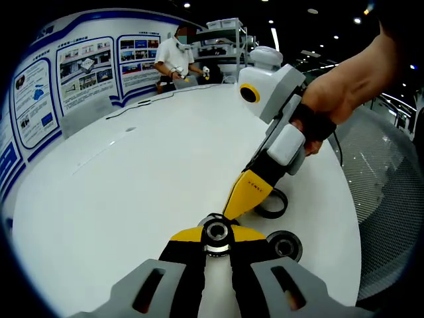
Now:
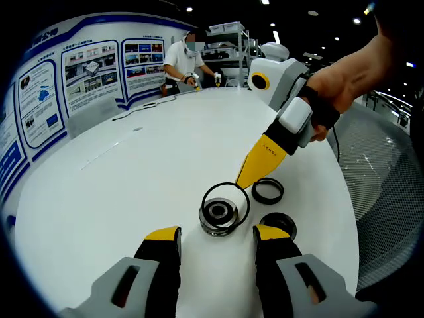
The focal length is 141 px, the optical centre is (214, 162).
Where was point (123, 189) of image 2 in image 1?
[114, 200]
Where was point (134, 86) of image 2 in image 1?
[130, 83]
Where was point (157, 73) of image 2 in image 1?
[153, 69]
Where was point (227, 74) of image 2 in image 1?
[224, 70]
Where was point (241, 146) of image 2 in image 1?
[240, 150]
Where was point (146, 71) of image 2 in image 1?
[142, 67]
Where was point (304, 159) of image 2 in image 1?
[307, 164]
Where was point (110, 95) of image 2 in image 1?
[105, 92]
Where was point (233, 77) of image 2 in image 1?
[230, 73]
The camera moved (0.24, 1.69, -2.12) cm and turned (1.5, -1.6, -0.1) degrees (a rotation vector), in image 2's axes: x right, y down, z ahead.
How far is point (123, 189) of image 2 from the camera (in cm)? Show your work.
Match in image 1: (114, 200)
Lens distortion: too large to triangulate
Depth by eye ≈ 19.5 cm
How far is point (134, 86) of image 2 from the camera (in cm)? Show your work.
Match in image 1: (130, 83)
Lens distortion: too large to triangulate
Depth by eye ≈ 178.9 cm
